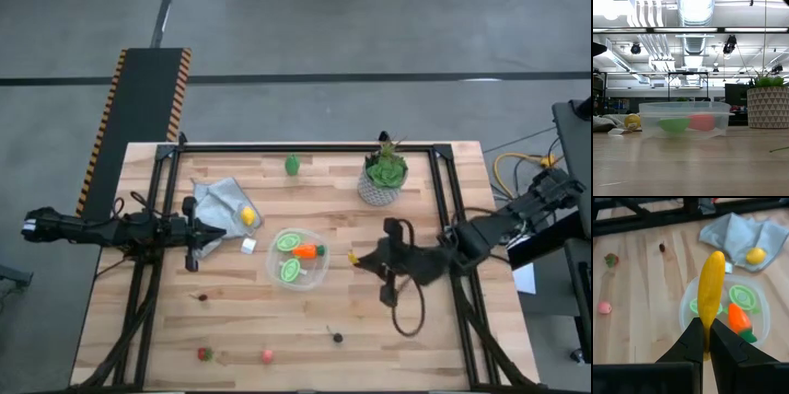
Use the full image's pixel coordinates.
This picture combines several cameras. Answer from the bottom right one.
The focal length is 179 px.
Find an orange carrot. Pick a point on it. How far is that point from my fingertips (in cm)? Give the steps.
Where the fingertips would meet: pixel (710, 325), depth ~ 10.9 cm
Orange carrot: pixel (738, 320), depth ~ 34.1 cm
Forward = object depth - fingertip depth = 34.1 - 10.9 = 23.2 cm
Right of the fingertips ~ 7.6 cm
Down from the fingertips ~ 3.0 cm
Total distance = sqrt(forward**2 + right**2 + down**2) = sqrt(23.2**2 + 7.6**2 + 3.0**2) = 24.6 cm
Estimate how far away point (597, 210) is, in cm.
69.2
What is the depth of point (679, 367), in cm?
3.5
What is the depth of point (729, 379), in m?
0.07
